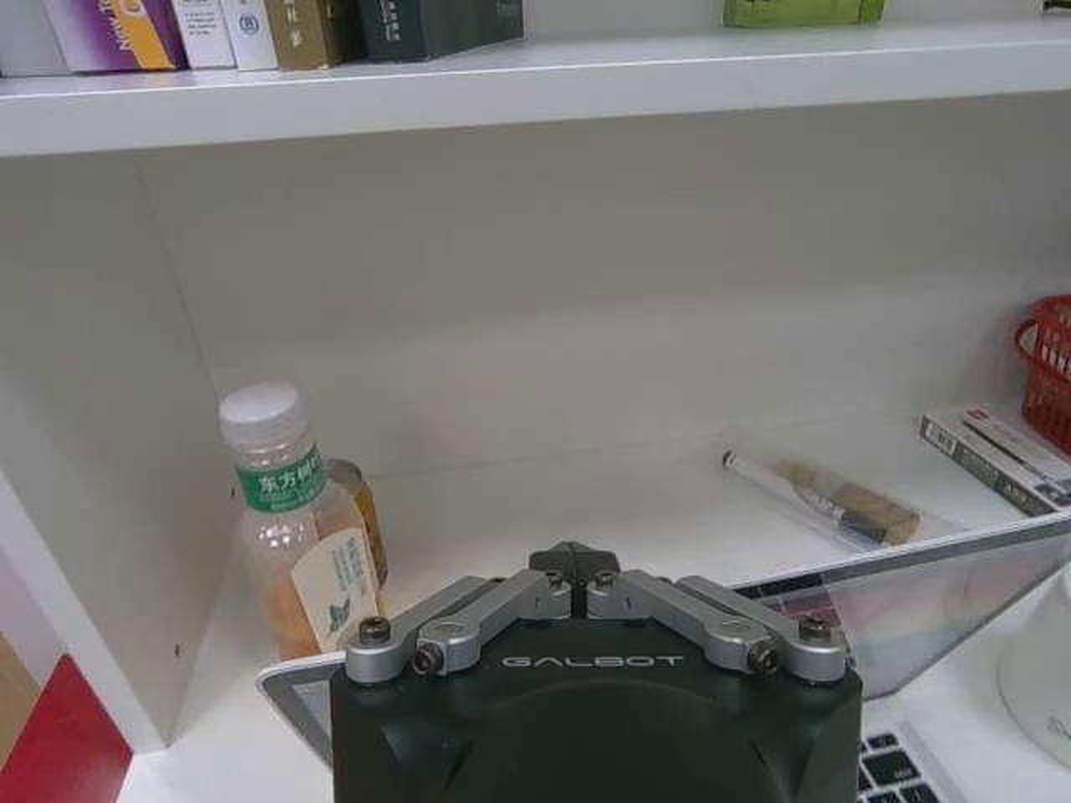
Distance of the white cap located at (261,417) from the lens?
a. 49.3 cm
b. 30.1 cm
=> b
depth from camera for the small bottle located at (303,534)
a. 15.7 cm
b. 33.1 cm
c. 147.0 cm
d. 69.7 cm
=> b
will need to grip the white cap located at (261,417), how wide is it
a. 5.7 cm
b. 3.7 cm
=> b
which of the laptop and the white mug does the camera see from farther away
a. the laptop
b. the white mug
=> b
